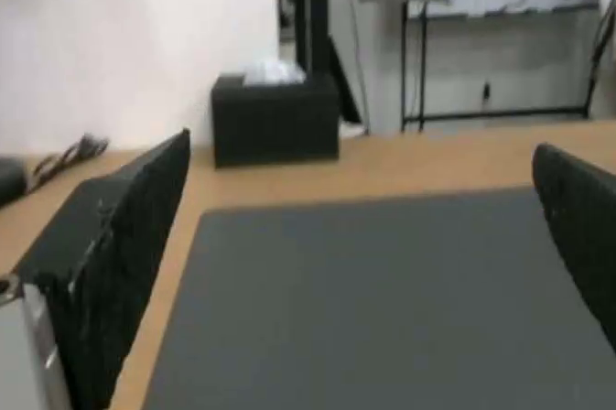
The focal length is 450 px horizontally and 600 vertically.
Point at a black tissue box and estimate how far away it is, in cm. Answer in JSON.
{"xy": [266, 124], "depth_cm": 69.3}
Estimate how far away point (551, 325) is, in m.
0.382
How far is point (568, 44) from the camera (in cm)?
320.5
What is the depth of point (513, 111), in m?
3.228
